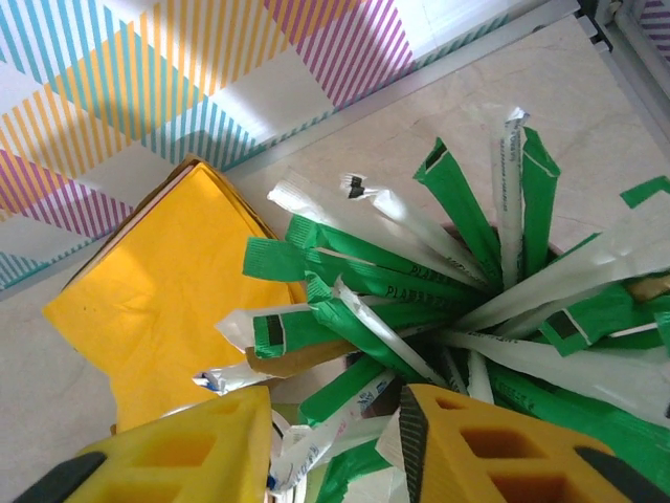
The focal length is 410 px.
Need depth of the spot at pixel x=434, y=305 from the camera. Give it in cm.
Seen from the camera, the spot at pixel x=434, y=305 lies at a depth of 20.4 centimeters.
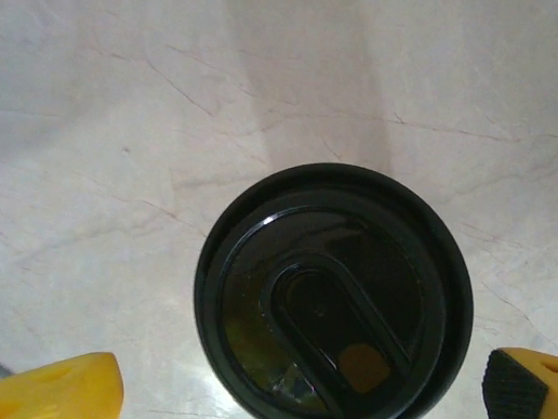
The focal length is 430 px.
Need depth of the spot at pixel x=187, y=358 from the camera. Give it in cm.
Seen from the camera, the spot at pixel x=187, y=358 lies at a depth of 26.6 centimeters.
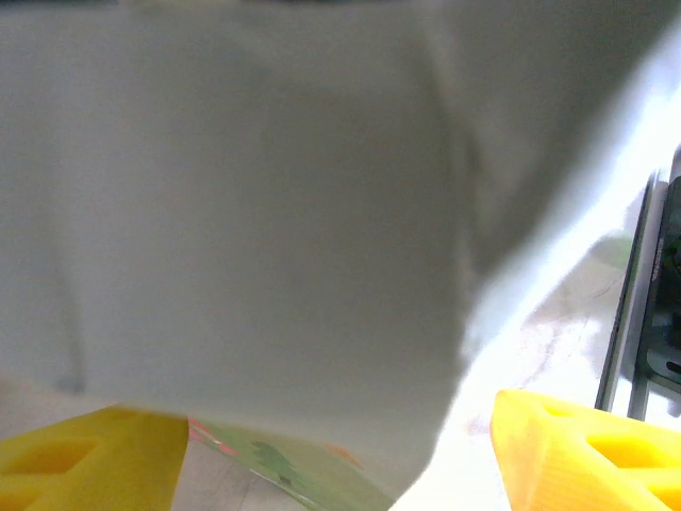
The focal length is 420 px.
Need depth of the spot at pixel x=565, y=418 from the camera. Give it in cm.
Seen from the camera, the spot at pixel x=565, y=418 lies at a depth of 7.5 centimeters.
